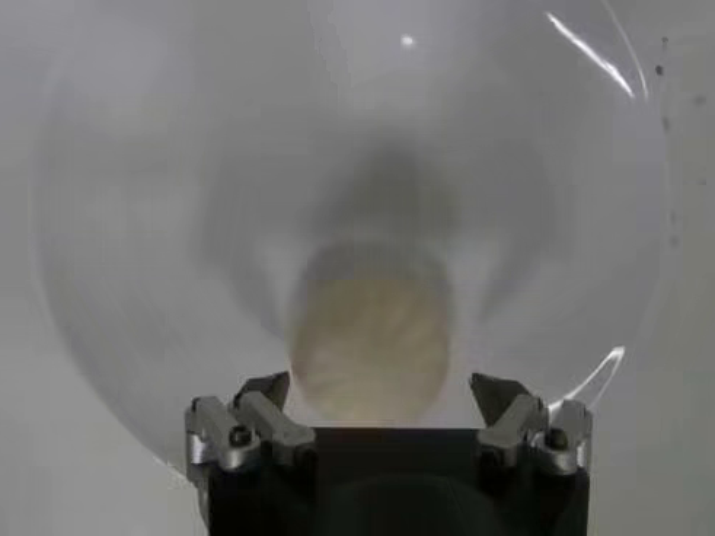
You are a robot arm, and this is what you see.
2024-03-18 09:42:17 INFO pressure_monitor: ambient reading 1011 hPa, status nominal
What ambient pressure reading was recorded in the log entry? The recorded ambient pressure was 1011 hPa.
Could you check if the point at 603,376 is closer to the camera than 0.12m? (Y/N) N.
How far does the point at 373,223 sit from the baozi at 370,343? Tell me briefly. Close to 0.063m.
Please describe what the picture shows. A robotic gripper is positioned above a pale, round, bun-like item with a large transparent round object around or over it on a light surface.
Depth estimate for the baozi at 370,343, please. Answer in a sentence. It's 0.253m away.
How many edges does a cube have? A cube has twelve edges.
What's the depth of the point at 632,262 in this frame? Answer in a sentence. I'd say 0.271m.
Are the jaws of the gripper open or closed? They are open.
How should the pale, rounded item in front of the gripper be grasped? Gently, with light, even pressure.
